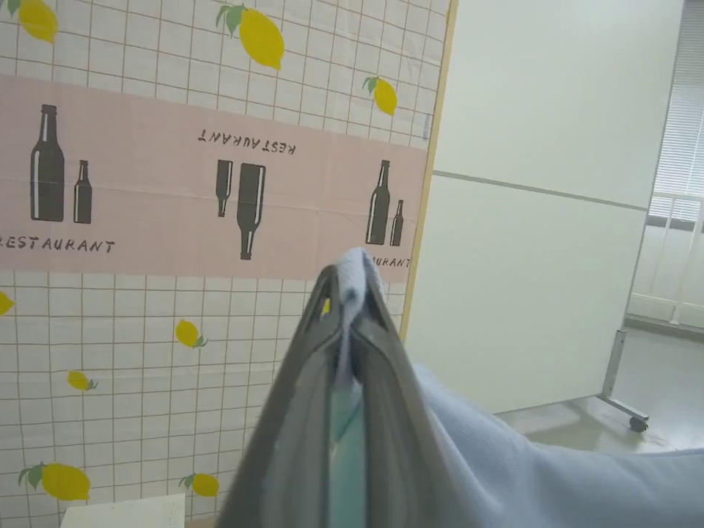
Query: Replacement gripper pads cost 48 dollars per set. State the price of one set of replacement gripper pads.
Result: One set of replacement gripper pads costs 48 dollars.
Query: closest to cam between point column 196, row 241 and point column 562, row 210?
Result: Point column 196, row 241
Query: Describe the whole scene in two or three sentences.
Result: A gripper holds up a piece of light blue cloth in front of a backdrop printed with lemons, a grid and a pink band of dark bottles. To the right stands a white panel on a wheeled base, with a grey floor and a window with blinds beyond it.
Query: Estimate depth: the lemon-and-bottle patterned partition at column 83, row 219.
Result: 57.1 cm
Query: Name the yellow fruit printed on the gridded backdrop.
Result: Lemons
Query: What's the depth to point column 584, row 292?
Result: 136.9 cm
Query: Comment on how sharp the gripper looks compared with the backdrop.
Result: The gripper looks blurry, while the backdrop behind it is fairly sharp.
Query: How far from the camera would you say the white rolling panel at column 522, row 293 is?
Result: 125.1 cm
